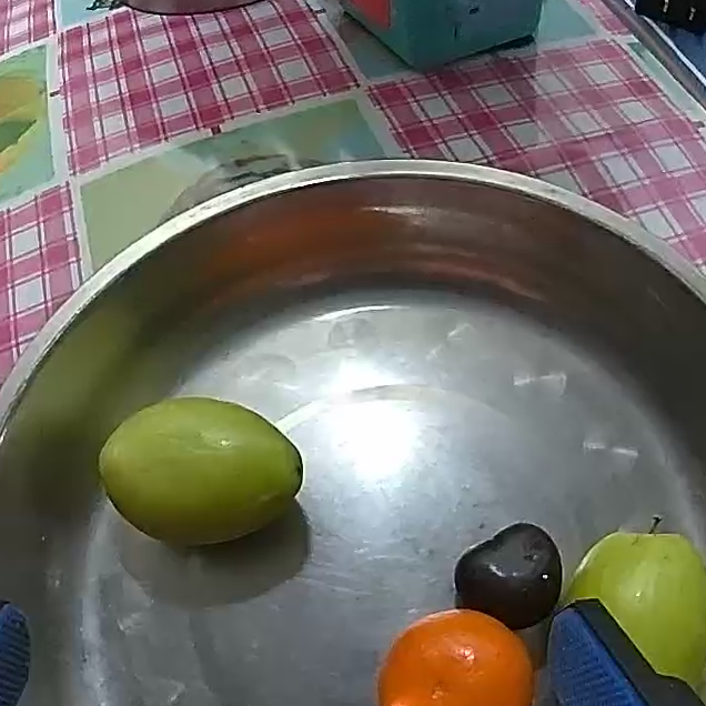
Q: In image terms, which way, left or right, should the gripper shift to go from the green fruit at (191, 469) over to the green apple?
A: right
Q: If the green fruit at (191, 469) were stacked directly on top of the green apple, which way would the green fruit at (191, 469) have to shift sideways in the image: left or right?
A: right
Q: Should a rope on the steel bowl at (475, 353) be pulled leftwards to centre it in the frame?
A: yes
